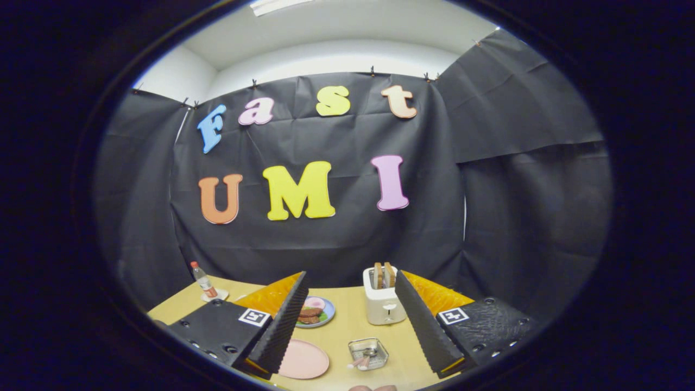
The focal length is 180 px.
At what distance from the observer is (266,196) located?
800mm

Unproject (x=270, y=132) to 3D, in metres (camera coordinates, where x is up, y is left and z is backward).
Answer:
(0.402, 0.443, -0.812)

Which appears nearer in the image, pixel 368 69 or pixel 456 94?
pixel 456 94

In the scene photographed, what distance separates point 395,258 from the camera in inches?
32.43

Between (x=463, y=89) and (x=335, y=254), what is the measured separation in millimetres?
1153

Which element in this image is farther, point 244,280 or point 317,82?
point 317,82

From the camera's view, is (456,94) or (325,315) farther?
(456,94)

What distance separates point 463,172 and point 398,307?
2.551 ft

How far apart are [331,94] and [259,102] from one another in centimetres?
46.2

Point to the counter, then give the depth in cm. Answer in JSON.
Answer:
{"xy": [347, 317], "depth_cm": 45.7}

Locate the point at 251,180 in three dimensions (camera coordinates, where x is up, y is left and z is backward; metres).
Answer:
(0.101, 0.526, -0.795)

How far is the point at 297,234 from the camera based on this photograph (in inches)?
31.30

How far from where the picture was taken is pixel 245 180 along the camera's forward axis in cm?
79.2

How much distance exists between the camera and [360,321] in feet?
1.404

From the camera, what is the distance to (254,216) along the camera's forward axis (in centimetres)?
78.3

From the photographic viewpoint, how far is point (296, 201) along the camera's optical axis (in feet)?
2.657

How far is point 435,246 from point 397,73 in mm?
1275

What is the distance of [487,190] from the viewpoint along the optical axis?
0.603 meters
